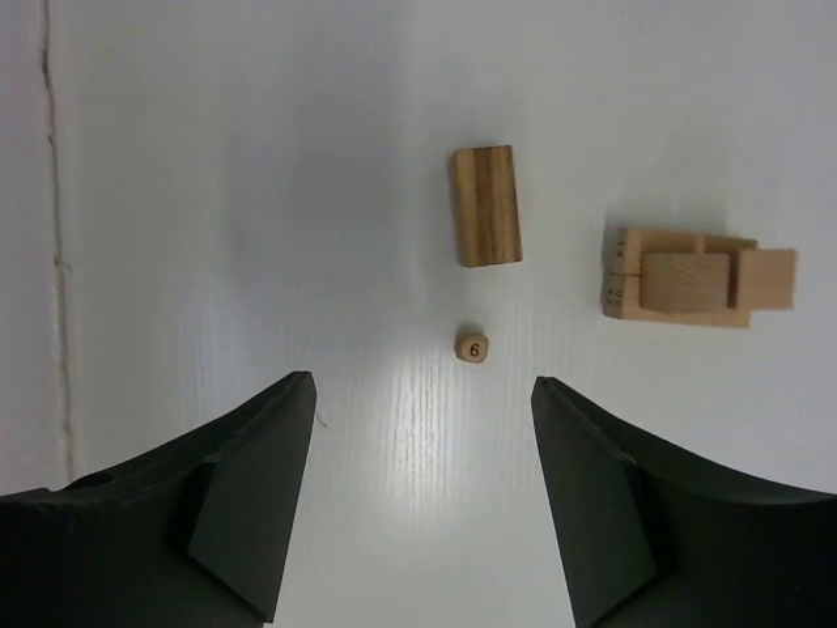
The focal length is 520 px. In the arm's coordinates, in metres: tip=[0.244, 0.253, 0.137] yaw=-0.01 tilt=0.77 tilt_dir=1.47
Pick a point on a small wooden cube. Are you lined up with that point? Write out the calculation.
Small wooden cube: pixel (682, 281)
Where the gripper would land if lowered vertically: (398, 335)
Offset right in the image ≈ 0.138 m
Offset up in the image ≈ 0.030 m
Image right, in the arm's axes = (cos(yaw), sin(yaw)) = (cos(-0.01), sin(-0.01)) = (1.000, -0.010)
Image up, in the arm's axes = (-sin(yaw), cos(yaw)) = (0.010, 1.000)
Move = offset right × image right + offset up × image up = 0.138 × (1.000, -0.010) + 0.030 × (0.010, 1.000) = (0.138, 0.029) m
Goal = tip + move = (0.244, 0.253) + (0.138, 0.029) = (0.382, 0.282) m
Length of the move = √(0.138² + 0.029²) = 0.141 m
Lined up (within 0.02 m)? 0.141 ≥ 0.02, so no
